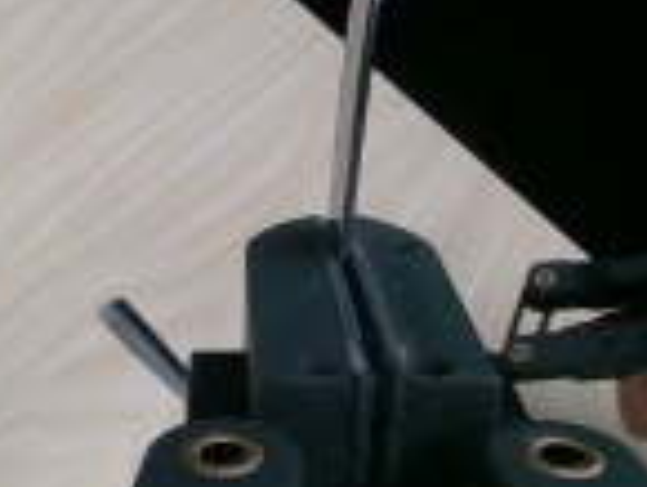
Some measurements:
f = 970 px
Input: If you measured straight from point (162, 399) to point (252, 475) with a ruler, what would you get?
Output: 8.5 in
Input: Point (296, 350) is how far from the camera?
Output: 3.3 in
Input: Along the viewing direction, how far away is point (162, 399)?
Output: 11.0 in
